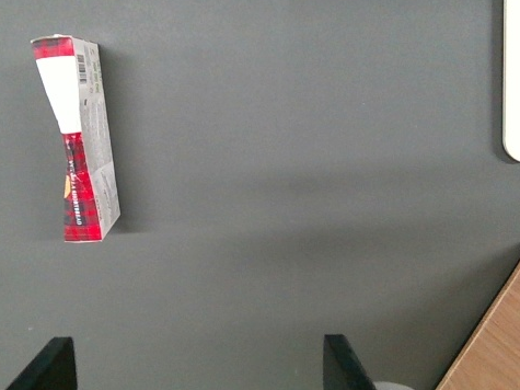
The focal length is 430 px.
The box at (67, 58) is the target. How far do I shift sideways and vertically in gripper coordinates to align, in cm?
Left: 14.0 cm; up: 14.9 cm.
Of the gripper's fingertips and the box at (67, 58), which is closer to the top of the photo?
The box at (67, 58).
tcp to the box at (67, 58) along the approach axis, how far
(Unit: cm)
Roughly 27.1 cm.
